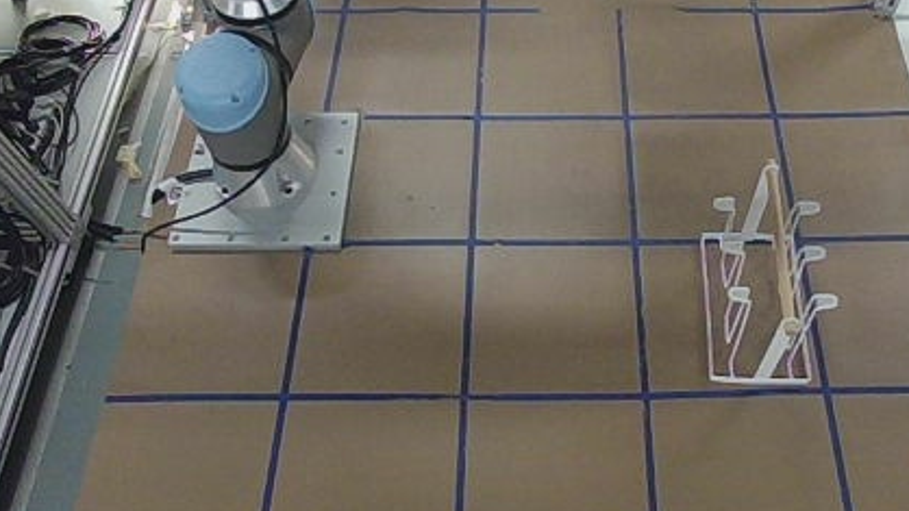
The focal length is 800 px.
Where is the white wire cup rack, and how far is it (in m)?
(757, 318), 1.117 m
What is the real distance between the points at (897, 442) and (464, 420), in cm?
55.7
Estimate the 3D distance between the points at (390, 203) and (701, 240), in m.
0.471
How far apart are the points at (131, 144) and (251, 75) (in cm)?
149.8
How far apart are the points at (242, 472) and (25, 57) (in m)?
1.835
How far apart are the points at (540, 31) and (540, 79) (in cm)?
11.2
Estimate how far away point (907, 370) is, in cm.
107.7
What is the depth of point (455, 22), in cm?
140.6
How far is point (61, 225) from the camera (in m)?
1.950
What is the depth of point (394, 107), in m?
1.312
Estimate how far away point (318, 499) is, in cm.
100.1
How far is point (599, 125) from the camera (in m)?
1.297
